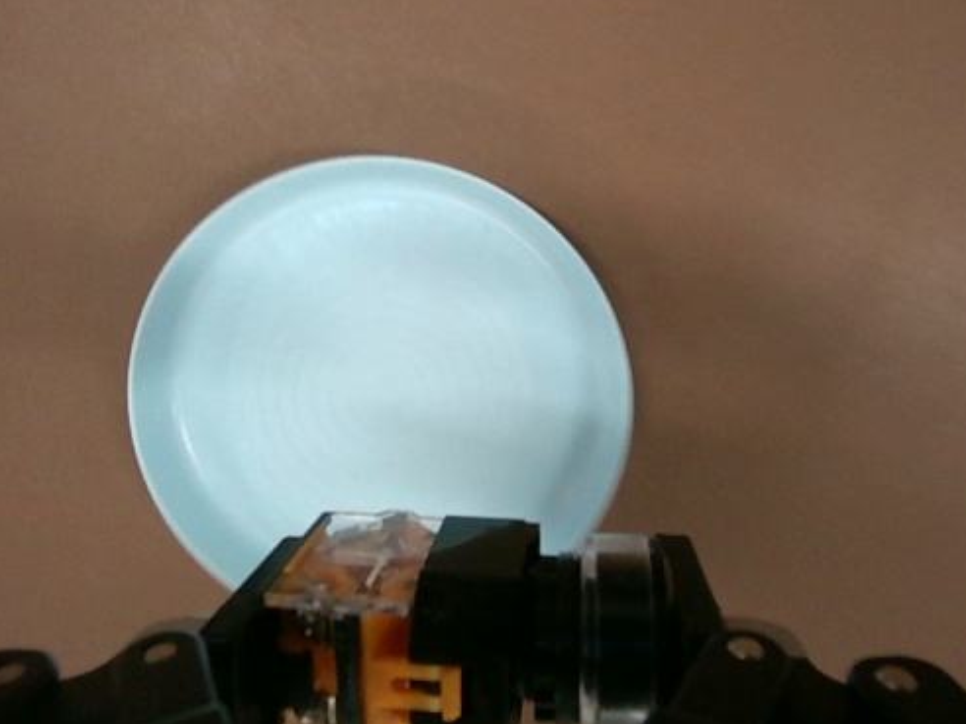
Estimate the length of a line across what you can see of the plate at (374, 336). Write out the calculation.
Actual size ≈ 18.1 cm
Opposite edges: (130, 390), (620, 335)
Apparent size = √((620 - 130)² + (390 - 335)²) = 493 px
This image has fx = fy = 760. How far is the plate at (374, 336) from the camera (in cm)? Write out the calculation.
Depth = focal length × actual size / apparent size = 760 × 18.1 / 493 = 27.9 cm
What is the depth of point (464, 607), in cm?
11.7
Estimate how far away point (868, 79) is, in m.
0.288
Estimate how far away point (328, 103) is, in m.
0.281
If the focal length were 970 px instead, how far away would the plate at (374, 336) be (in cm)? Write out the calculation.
Depth = focal length × actual size / apparent size = 970 × 18.1 / 493 = 35.6 cm
